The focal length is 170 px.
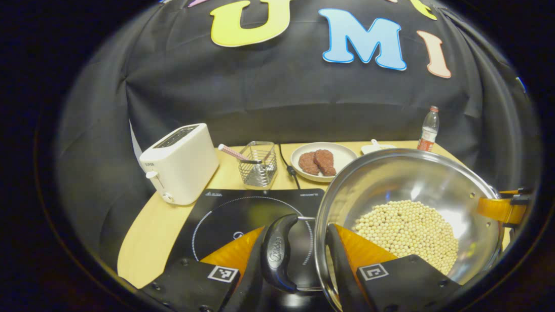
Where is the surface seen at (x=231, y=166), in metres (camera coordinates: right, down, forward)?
(-0.160, 0.040, 0.542)

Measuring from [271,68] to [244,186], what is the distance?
17.66 inches

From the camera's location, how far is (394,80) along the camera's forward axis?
0.453m

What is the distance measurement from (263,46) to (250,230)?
605mm

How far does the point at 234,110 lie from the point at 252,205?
1.409 feet

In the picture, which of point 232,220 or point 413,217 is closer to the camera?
point 413,217

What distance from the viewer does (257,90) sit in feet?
1.763

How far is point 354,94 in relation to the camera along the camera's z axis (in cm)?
51.4

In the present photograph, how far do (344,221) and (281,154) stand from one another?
1.365ft

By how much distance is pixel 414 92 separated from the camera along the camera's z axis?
1.492 feet

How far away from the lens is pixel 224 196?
32.7 centimetres

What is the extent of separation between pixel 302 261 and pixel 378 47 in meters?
0.768

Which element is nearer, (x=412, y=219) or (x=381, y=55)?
(x=412, y=219)

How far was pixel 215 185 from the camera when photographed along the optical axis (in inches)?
17.91

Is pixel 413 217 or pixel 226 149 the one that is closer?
pixel 413 217

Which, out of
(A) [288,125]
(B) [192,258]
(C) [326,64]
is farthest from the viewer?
(A) [288,125]

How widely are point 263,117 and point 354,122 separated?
354 millimetres

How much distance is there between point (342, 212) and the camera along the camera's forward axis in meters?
0.172

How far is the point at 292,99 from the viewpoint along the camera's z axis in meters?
0.549

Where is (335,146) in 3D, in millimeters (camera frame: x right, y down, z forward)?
(207, -39, 554)

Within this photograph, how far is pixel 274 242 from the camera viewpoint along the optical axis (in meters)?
0.103

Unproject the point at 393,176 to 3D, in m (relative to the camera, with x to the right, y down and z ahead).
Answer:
(0.172, 0.035, 0.196)

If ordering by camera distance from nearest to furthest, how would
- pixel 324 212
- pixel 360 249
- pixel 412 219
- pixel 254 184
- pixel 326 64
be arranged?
pixel 360 249 < pixel 324 212 < pixel 412 219 < pixel 254 184 < pixel 326 64
